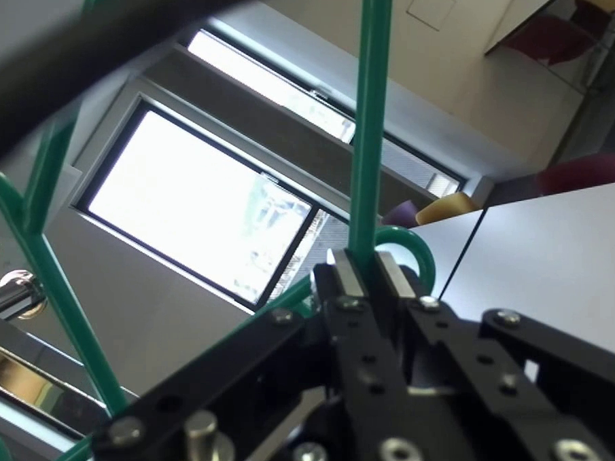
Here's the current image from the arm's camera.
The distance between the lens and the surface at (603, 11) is 2.44 metres.
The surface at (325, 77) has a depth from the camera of 3.38 metres.
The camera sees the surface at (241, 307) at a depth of 3.27 metres.
